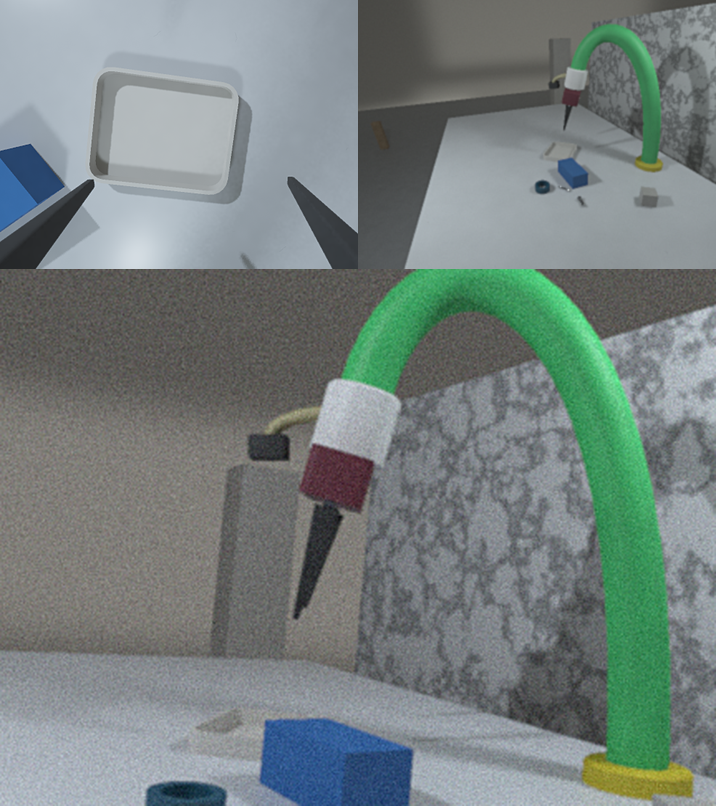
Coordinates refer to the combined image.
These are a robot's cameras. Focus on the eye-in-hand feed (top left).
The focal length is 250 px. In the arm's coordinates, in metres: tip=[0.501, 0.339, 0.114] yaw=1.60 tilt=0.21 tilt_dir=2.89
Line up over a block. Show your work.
Block: pixel (9, 189)
Spot straight below the gripper: (191, 147)
Gap right in the image ~ -0.152 m
Gap up in the image ~ -0.024 m
Image right, in the arm's axes = (cos(yaw), sin(yaw)) = (cos(1.60), sin(1.60)) = (-0.029, 1.000)
Image up, in the arm's axes = (-sin(yaw), cos(yaw)) = (-1.000, -0.029)
Move = gap right * image right + gap up * image up = -0.152 * (-0.029, 1.000) + (-0.024) * (-1.000, -0.029) = (0.028, -0.151) m
Target = tip + move = (0.501, 0.339) + (0.028, -0.151) = (0.529, 0.188) m
Length of the move = sqrt(0.028**2 + (-0.151)**2) = 0.154 m
Lined up already (within 0.02 m)? 0.154 >= 0.02, so no
